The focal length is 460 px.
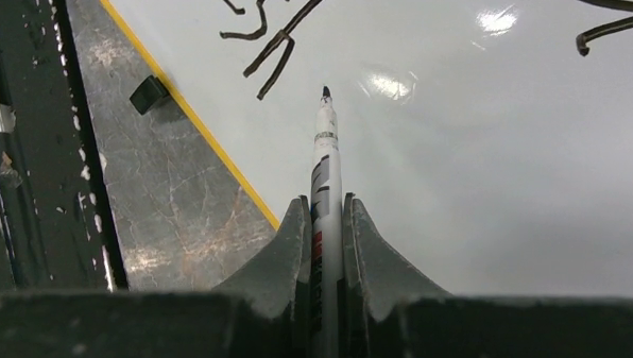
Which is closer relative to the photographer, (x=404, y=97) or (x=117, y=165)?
(x=404, y=97)

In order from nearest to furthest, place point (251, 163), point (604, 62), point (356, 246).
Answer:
point (356, 246), point (604, 62), point (251, 163)

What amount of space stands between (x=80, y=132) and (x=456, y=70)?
24.5 centimetres

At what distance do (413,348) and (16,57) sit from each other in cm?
34.9

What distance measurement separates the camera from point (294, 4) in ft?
0.668

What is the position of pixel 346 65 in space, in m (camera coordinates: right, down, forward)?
(0.014, -0.051, 0.203)

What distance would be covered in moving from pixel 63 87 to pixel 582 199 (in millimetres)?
305

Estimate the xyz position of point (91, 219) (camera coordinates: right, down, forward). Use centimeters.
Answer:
(-14.7, 2.6, 30.8)

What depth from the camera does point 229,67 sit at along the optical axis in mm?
243

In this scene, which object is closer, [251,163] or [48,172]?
[251,163]

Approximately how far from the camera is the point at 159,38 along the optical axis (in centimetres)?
26.2

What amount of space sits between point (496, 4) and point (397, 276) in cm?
11.9

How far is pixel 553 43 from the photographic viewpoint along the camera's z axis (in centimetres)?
15.2

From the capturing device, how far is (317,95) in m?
0.220

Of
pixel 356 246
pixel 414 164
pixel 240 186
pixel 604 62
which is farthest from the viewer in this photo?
pixel 240 186

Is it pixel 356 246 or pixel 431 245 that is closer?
pixel 356 246

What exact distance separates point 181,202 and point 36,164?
0.098 meters

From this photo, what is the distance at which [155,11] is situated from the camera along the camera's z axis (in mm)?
254

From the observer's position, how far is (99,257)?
1.017 ft

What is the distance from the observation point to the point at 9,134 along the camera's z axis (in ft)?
1.003

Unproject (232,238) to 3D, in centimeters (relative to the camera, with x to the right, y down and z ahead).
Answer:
(-5.5, 3.9, 30.6)

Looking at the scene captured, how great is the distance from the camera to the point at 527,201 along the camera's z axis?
0.182 m

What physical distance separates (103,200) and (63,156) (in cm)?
3.8
